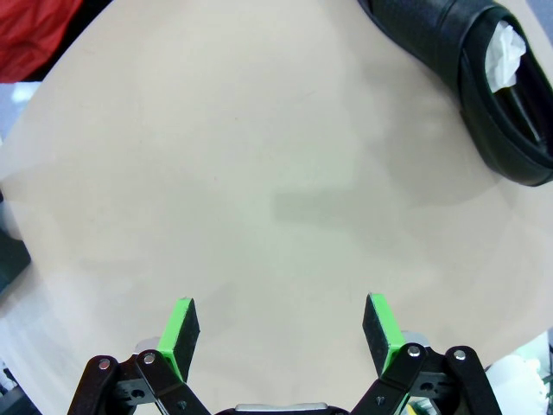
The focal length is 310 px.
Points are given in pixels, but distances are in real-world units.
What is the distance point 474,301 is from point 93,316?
48.0cm

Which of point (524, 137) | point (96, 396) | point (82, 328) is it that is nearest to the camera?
point (96, 396)

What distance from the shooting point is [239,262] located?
0.31m

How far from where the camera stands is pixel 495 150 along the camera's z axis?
0.611 feet

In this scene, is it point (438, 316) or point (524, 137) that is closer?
point (524, 137)

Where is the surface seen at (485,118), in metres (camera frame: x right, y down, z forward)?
(0.141, -0.064, 0.172)

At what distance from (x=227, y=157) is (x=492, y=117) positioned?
0.737ft

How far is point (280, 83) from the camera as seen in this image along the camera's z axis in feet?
0.86

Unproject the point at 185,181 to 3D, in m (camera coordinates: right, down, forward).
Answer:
(-0.091, -0.032, 0.301)

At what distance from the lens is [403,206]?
26.4 centimetres

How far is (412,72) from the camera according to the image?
236 millimetres

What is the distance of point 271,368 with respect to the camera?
0.33 meters

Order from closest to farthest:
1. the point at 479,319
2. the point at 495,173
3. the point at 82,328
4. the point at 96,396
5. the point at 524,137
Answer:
1. the point at 96,396
2. the point at 524,137
3. the point at 495,173
4. the point at 479,319
5. the point at 82,328

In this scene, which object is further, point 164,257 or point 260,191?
point 164,257

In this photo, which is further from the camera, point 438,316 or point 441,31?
point 438,316

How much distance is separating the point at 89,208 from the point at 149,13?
0.24 m

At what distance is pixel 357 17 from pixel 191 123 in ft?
0.61

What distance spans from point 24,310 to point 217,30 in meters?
0.58

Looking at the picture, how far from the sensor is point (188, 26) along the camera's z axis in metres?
0.27

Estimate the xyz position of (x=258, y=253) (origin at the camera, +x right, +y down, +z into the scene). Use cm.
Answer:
(-1.7, 3.9, 30.2)

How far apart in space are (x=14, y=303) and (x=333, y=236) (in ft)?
1.99

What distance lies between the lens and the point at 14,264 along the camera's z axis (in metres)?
0.35

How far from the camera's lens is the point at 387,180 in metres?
0.26
